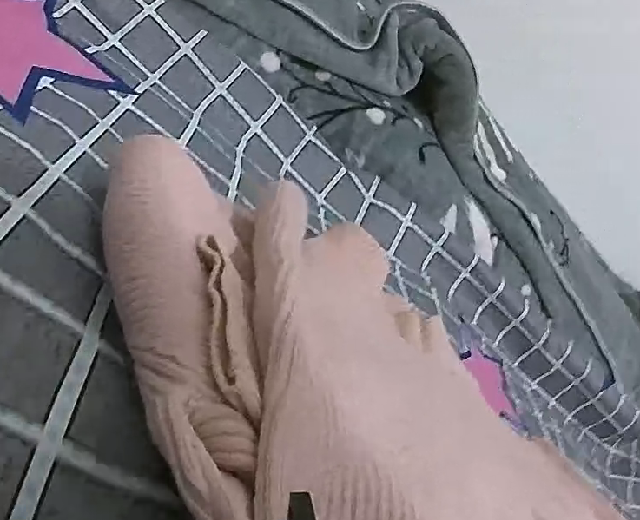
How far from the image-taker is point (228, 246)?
17.5cm

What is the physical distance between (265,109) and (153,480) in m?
0.352

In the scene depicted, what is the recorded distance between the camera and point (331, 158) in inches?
18.41

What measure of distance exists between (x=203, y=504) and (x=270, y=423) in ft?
0.100

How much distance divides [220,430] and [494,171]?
58.3cm

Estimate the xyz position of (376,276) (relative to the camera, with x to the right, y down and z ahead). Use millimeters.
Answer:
(34, 9, 322)

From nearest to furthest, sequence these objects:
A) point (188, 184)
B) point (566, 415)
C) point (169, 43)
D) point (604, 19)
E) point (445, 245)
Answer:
point (188, 184) < point (169, 43) < point (445, 245) < point (566, 415) < point (604, 19)

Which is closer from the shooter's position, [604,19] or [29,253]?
[29,253]

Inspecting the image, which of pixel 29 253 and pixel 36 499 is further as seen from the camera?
pixel 29 253

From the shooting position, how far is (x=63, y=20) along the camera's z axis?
0.314 metres

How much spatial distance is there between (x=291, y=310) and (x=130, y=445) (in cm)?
6.5

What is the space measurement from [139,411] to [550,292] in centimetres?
55.9

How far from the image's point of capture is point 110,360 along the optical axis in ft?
0.472

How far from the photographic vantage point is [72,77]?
270 mm

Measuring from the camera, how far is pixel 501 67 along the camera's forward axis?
85.7 centimetres

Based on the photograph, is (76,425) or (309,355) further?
(309,355)

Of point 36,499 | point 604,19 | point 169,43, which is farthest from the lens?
point 604,19

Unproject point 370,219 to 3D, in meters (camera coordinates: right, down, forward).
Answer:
(0.046, -0.038, 0.490)

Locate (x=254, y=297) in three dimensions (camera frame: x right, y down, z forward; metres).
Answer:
(-0.020, 0.011, 0.162)

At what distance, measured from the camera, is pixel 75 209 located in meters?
0.187

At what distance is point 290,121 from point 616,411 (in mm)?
529

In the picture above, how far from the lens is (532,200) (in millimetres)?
667

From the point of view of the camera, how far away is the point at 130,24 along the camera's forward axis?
1.145ft
